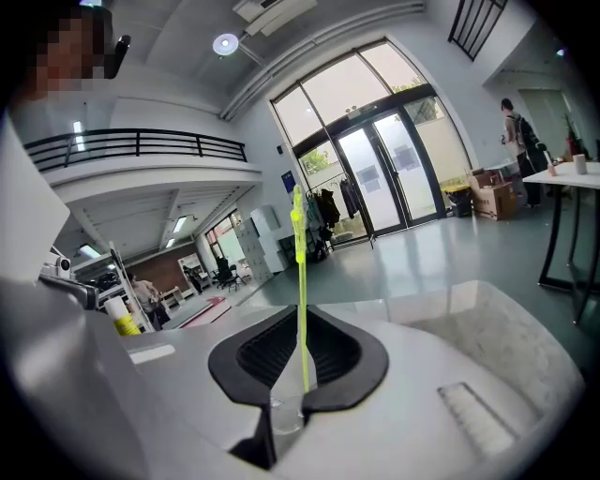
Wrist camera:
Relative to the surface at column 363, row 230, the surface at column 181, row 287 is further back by 1.9 m.
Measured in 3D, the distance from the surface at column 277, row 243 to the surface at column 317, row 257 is 1.0 m.
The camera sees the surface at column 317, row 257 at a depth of 2.9 m.
